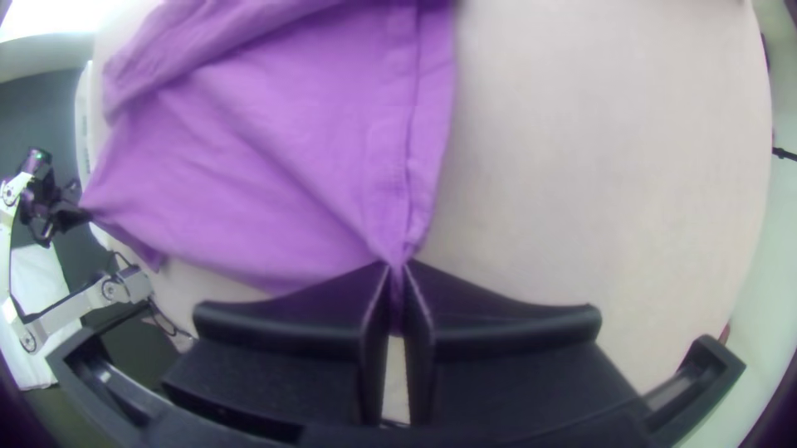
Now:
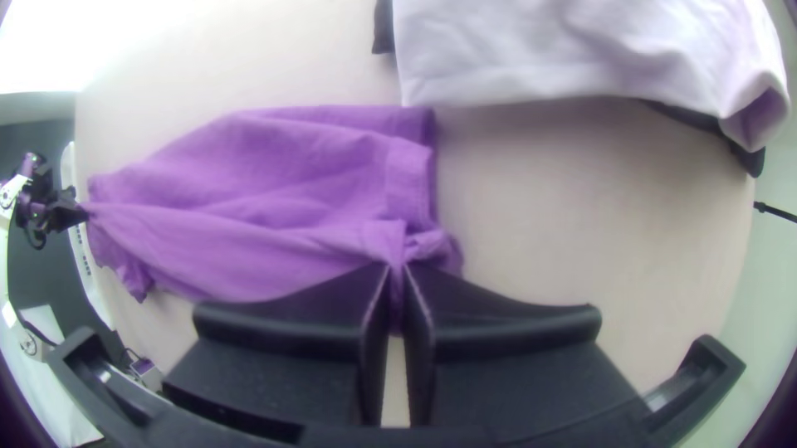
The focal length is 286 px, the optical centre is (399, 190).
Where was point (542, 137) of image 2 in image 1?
out of view
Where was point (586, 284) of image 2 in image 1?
[605, 11]
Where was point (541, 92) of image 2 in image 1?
out of view
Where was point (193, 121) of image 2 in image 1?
out of view
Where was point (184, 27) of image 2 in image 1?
out of view
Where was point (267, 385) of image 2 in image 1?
on the gripper
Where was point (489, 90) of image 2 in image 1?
out of view
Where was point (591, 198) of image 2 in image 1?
out of view
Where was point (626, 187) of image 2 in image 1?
out of view
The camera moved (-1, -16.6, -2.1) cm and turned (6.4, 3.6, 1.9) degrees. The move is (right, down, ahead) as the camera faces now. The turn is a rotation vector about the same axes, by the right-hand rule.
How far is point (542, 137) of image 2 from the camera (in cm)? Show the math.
Same point in image 1: out of view, so can't triangulate
Depth by eye ≈ 15.0 cm
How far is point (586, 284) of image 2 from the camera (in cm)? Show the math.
Same point in image 1: (605, 11)
Lens distortion: too large to triangulate
Depth by eye ≈ 15.5 cm
